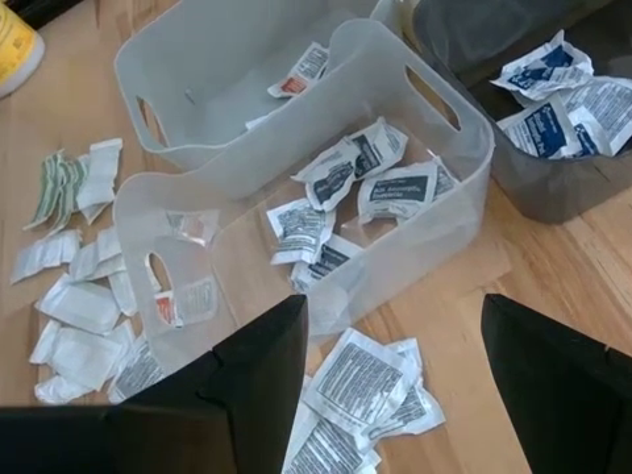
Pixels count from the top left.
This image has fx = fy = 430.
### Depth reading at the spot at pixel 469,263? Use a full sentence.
The range from the camera to the spot at pixel 469,263 is 24.9 cm.

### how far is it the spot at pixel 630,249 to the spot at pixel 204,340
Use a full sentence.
The 3D distance between the spot at pixel 630,249 and the spot at pixel 204,340 comes to 26.8 cm.

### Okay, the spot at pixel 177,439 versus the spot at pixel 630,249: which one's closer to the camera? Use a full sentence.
The spot at pixel 177,439 and the spot at pixel 630,249 differ in depth, and the closer of them is the spot at pixel 177,439.

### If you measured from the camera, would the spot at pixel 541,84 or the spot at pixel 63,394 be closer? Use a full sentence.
Of the spot at pixel 541,84 and the spot at pixel 63,394, the one in front from the camera's view is the spot at pixel 541,84.

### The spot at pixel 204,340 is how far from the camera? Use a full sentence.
From where the picture was taken, the spot at pixel 204,340 is about 30.2 cm away.

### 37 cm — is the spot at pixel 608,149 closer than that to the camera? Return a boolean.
True

